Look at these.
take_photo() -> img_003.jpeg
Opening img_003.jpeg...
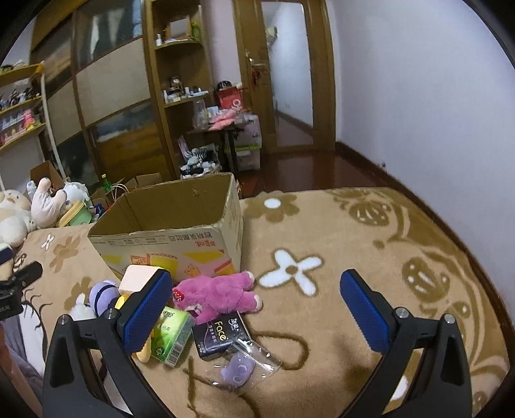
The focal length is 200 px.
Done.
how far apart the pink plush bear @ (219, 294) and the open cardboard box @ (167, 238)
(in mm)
94
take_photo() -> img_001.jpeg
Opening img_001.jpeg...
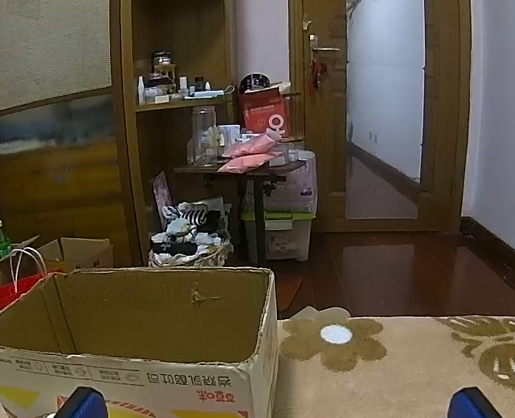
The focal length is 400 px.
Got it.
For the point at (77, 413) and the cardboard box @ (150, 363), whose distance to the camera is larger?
cardboard box @ (150, 363)
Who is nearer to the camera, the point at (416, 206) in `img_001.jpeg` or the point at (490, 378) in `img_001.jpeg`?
point at (490, 378) in `img_001.jpeg`
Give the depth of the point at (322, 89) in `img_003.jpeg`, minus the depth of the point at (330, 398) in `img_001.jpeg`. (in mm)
1279
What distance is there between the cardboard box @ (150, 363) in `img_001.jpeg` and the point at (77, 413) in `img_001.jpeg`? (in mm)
165
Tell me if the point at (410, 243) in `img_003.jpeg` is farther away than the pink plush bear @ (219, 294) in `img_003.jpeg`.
yes
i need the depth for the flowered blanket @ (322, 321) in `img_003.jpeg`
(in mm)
211
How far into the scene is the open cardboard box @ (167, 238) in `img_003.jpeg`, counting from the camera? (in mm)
229
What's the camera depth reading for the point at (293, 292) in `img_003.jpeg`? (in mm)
256
